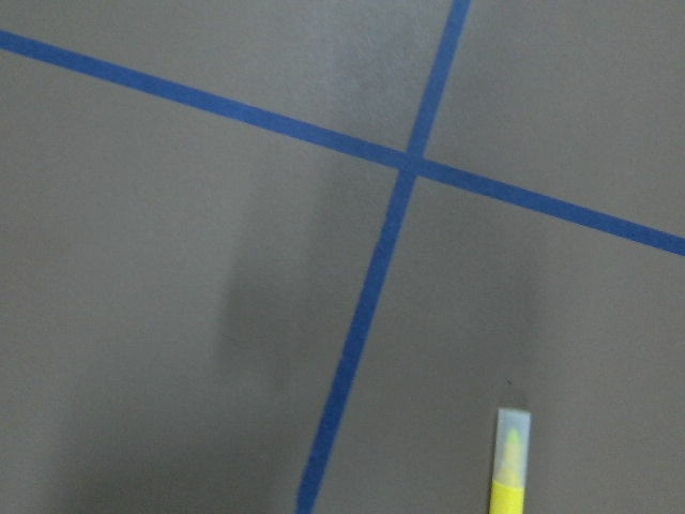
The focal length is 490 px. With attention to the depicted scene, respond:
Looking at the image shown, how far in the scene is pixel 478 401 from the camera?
0.254 m

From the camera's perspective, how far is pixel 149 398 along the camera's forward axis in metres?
0.242

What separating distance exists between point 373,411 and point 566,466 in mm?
104

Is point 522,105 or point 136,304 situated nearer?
point 136,304

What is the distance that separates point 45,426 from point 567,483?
0.858 ft

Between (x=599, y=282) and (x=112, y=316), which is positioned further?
(x=599, y=282)

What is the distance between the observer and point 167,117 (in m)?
0.259

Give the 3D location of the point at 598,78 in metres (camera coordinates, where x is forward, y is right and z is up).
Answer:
(0.280, 0.145, 0.100)

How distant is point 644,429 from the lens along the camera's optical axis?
0.259 metres

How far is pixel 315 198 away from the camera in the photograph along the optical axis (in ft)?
0.853

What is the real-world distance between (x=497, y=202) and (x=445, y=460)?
0.450ft

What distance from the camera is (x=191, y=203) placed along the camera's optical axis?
255mm

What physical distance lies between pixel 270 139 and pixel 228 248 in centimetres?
6.2

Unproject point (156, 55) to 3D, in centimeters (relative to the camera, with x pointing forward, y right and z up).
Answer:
(26.2, -9.9, 10.6)

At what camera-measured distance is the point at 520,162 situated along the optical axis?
10.65 inches

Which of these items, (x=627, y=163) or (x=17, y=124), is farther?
(x=627, y=163)

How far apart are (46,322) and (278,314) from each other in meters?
0.114

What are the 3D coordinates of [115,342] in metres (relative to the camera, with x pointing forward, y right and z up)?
(0.244, -0.113, -0.043)

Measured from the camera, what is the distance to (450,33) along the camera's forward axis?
27.6cm

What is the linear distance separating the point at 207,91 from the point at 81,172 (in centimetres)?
7.7

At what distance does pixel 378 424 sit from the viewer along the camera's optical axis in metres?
0.249
